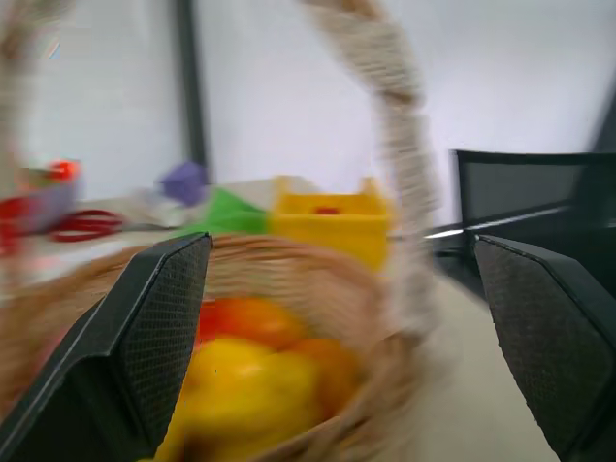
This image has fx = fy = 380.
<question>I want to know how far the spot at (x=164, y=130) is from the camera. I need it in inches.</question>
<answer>31.7 inches</answer>
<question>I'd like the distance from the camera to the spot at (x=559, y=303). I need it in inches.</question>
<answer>2.7 inches</answer>
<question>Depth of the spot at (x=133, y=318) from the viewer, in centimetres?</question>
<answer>6.1 centimetres</answer>
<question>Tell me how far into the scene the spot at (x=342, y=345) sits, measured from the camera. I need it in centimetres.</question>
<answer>22.7 centimetres</answer>
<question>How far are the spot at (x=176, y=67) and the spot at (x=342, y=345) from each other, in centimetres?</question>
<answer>74.8 centimetres</answer>
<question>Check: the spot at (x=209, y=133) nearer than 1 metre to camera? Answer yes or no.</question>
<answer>yes</answer>
